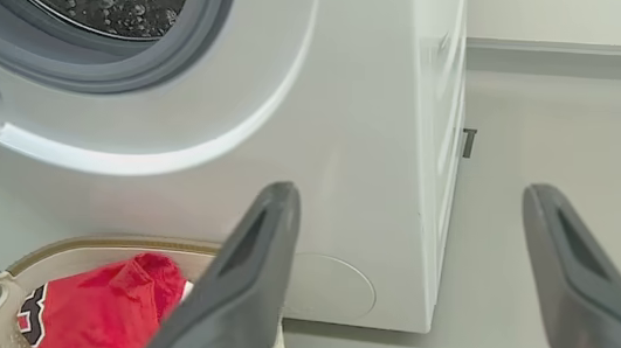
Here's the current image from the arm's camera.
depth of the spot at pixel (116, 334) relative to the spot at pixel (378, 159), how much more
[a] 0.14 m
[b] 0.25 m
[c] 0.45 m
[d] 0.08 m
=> [d]
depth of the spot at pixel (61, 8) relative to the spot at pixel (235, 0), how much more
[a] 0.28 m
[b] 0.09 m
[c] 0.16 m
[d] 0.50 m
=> [c]
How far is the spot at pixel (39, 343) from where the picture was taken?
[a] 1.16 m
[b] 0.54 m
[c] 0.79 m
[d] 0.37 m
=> [b]
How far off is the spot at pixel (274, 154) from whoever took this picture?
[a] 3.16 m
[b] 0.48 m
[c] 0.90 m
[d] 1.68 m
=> [b]
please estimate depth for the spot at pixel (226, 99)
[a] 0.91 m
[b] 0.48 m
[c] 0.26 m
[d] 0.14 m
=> [b]
